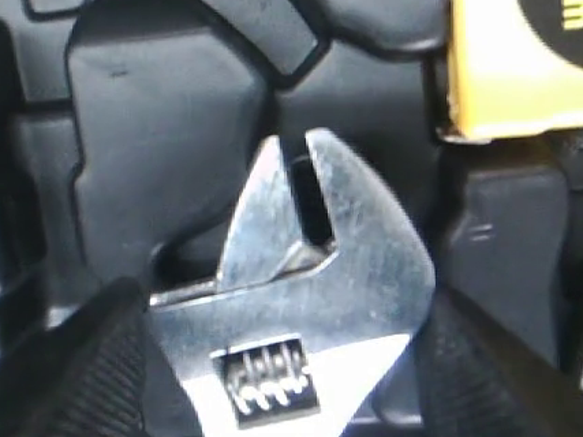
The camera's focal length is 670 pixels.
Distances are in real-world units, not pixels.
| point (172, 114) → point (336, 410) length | 7.3 centimeters |
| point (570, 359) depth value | 14.7 centimeters |
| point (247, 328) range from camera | 9.8 centimeters |
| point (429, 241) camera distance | 13.6 centimeters |
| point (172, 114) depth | 13.1 centimeters |
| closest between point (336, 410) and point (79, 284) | Point (336, 410) |
